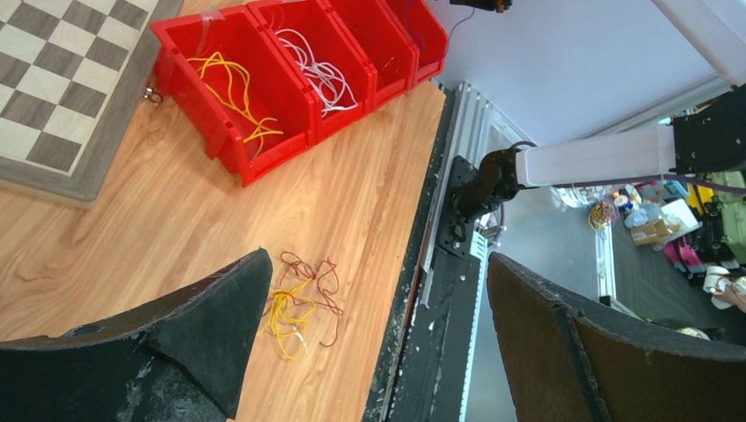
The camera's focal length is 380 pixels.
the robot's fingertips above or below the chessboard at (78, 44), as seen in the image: Below
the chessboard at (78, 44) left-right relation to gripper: Left
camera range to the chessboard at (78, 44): 37.8 cm
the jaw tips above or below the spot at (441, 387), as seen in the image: Above
